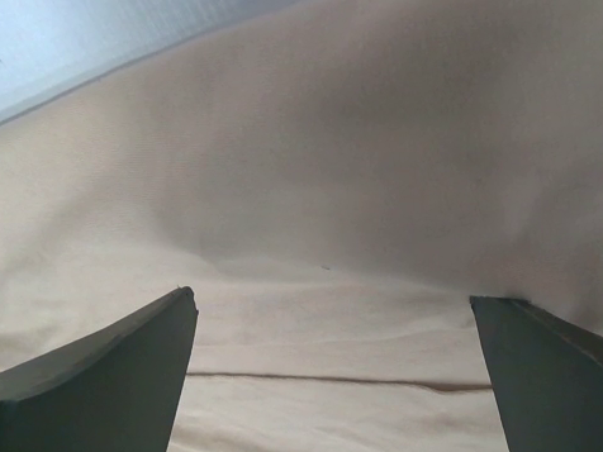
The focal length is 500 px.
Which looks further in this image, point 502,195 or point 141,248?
point 141,248

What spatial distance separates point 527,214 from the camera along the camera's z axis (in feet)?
0.381

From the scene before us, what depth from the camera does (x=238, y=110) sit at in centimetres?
13.1

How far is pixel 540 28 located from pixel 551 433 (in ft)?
0.267

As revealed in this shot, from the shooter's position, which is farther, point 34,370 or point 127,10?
point 127,10

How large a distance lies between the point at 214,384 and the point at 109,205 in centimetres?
10.9

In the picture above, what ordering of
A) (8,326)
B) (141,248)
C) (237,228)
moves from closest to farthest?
(237,228)
(141,248)
(8,326)

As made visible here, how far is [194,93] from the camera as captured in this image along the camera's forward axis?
0.136 metres

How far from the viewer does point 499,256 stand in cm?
12.7

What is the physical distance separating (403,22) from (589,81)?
4.0cm

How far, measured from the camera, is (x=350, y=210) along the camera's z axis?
0.137 metres

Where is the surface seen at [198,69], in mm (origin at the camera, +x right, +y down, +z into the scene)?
(-27, -41, 131)

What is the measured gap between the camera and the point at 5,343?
281 millimetres

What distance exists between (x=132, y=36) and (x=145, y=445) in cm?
10.2

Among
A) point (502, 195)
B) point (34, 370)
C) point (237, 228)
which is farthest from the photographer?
point (237, 228)

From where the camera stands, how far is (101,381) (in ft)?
0.305

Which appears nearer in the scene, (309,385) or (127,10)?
(127,10)

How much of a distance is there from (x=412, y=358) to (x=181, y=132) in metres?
0.109

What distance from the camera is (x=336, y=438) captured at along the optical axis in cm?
22.9

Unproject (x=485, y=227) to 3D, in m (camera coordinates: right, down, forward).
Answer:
(0.048, 0.000, 0.123)

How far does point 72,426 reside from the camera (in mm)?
83

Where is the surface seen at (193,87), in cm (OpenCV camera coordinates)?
(-2.9, -3.7, 13.5)

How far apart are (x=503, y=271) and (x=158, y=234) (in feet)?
0.374
